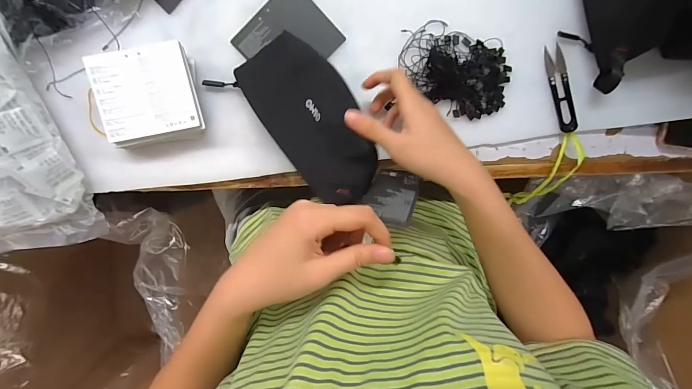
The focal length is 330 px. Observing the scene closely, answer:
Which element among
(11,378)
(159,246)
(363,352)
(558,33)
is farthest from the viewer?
(11,378)

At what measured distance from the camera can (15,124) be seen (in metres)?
0.333

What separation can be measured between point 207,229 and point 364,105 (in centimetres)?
40.4

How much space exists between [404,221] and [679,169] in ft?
1.287

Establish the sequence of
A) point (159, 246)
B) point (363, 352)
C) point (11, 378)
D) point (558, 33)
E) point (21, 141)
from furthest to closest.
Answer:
point (11, 378) > point (159, 246) > point (558, 33) > point (21, 141) > point (363, 352)

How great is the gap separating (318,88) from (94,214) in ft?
1.015

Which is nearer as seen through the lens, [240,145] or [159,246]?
[240,145]

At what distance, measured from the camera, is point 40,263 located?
82.1 cm

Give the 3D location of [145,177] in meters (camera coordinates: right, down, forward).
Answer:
(-0.245, -0.021, 0.397)

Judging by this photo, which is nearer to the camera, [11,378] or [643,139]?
[643,139]

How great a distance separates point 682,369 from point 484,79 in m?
0.932

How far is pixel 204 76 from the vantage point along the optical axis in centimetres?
37.7

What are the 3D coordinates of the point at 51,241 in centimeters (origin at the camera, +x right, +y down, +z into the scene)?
(-34.5, 5.5, 38.1)

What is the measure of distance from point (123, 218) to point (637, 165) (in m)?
0.754

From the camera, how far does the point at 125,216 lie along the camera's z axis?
536 mm

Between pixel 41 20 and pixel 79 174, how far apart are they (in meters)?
0.165

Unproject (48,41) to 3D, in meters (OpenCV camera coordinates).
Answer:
(-0.323, -0.167, 0.353)

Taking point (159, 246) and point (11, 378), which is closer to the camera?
point (159, 246)

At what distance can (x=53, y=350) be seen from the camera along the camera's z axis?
866 mm

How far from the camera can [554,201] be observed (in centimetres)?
51.0

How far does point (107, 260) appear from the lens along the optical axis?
1.032m

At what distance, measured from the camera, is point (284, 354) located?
24.2 cm

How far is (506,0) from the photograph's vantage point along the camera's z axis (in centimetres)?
36.4
